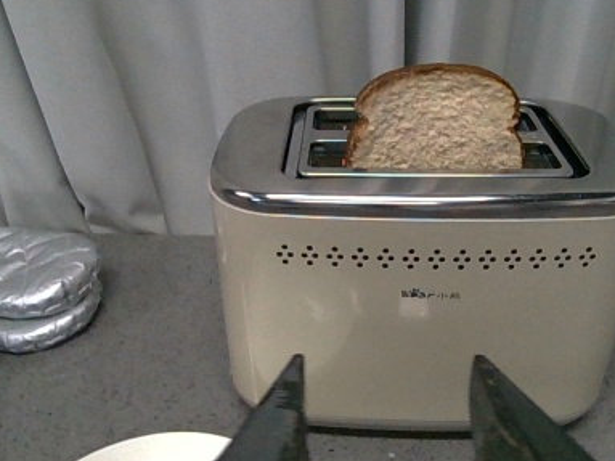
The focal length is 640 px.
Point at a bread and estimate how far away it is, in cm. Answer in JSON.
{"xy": [426, 116], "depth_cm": 34.3}
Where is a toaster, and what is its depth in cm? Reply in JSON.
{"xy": [387, 277], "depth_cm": 33.9}
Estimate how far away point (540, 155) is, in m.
0.372
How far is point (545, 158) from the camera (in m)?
0.367
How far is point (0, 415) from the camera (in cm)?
43.7
